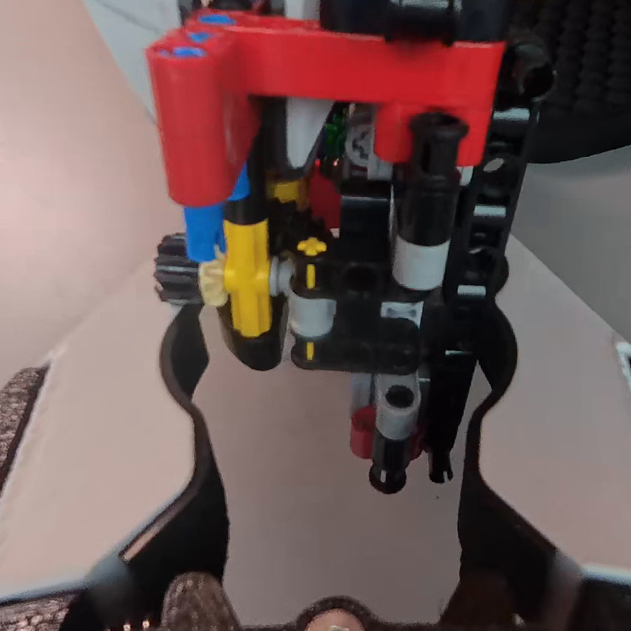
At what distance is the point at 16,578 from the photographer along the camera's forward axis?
65mm

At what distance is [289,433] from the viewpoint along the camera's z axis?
0.205m

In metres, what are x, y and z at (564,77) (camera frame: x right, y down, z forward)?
(0.141, -0.135, 0.292)

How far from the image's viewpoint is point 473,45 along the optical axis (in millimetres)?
63

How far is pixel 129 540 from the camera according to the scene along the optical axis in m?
0.068

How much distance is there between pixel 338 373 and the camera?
21.8 cm

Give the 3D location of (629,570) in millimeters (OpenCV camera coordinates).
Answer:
(36, 28, 61)

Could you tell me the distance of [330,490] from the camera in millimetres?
195

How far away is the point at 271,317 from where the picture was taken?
92mm

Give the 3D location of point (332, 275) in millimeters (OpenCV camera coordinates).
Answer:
(3, -7, 85)

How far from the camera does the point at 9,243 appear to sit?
0.799 feet

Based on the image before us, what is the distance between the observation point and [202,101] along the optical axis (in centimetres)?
6.1

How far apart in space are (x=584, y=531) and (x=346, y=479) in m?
0.137
